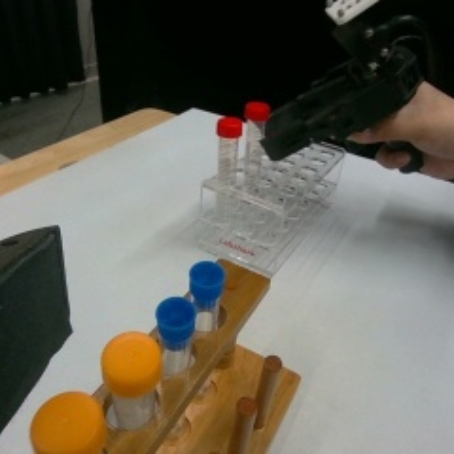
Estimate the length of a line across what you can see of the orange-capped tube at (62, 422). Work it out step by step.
Actual size ≈ 2.1 cm
Endpoints: (33, 422), (104, 422)
Size in pixels = 104 - 33 = 71 px
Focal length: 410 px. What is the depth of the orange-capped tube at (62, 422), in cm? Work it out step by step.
Distance = focal length × actual size / size in pixels = 410 × 2.1 / 71 = 12.1 cm
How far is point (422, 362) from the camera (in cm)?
30.7
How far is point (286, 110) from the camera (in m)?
0.377
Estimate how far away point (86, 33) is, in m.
2.595
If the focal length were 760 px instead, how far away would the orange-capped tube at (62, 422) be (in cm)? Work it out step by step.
Distance = focal length × actual size / size in pixels = 760 × 2.1 / 71 = 22.5 cm
